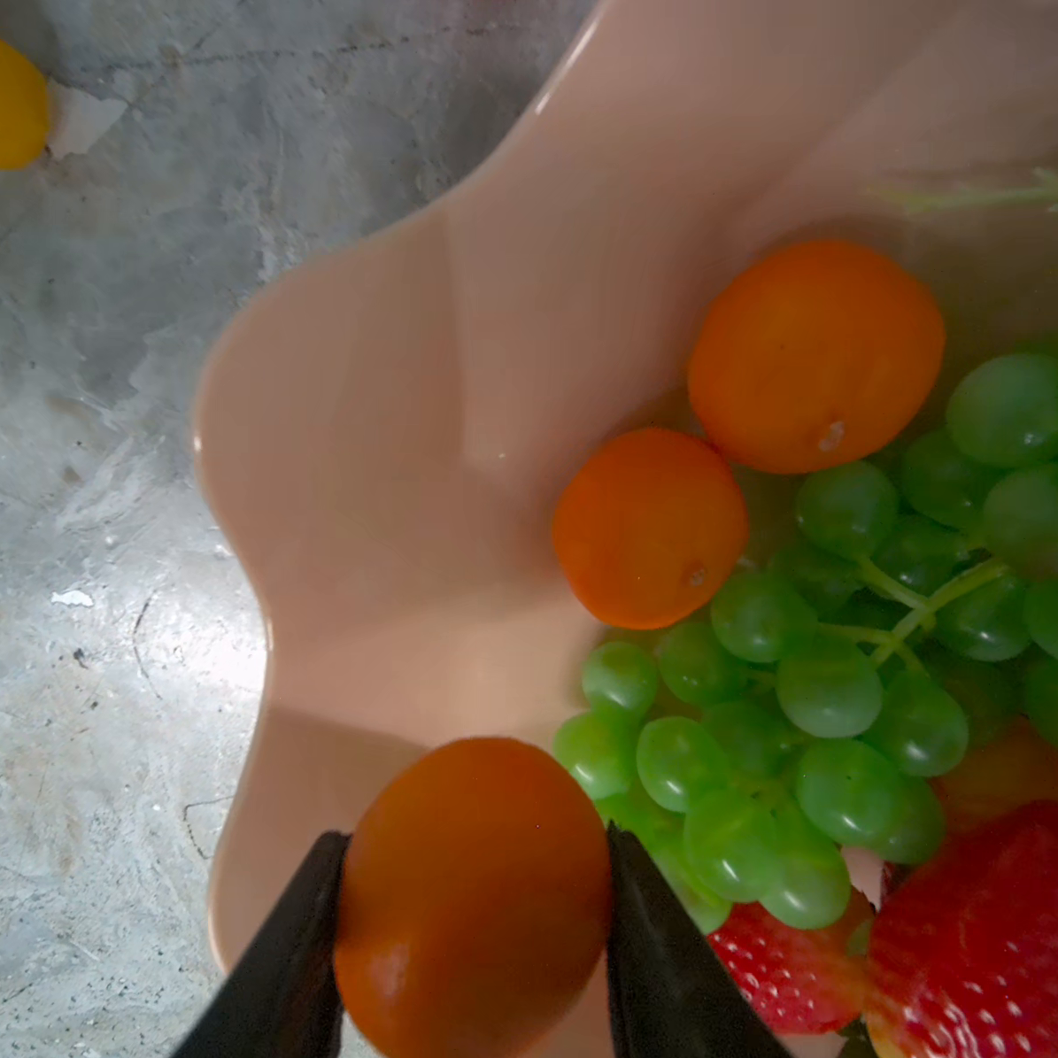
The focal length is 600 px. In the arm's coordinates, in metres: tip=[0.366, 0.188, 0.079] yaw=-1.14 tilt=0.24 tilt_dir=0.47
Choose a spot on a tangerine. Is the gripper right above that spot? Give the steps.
Tangerine: at (473, 910)
Where the gripper would land: (466, 865)
Error right in the picture ~ 0.001 m
Error up in the picture ~ 0.010 m, after correcting for the viewing angle (in raw pixels, the point is below the landing spot)
Picture right, in the arm's axes = (cos(yaw), sin(yaw)) = (cos(-1.14), sin(-1.14)) = (0.418, -0.909)
Picture up, in the arm's axes = (-sin(yaw), cos(yaw)) = (0.909, 0.418)
Move = error right * picture right + error up * picture up = 0.001 * (0.418, -0.909) + 0.010 * (0.909, 0.418) = (0.010, 0.003) m
Target = tip + move = (0.366, 0.188) + (0.010, 0.003) = (0.376, 0.191) m
Distance to move = sqrt(0.010**2 + 0.003**2) = 0.010 m
Lined up (within 0.02 m)? 0.010 < 0.02, so yes
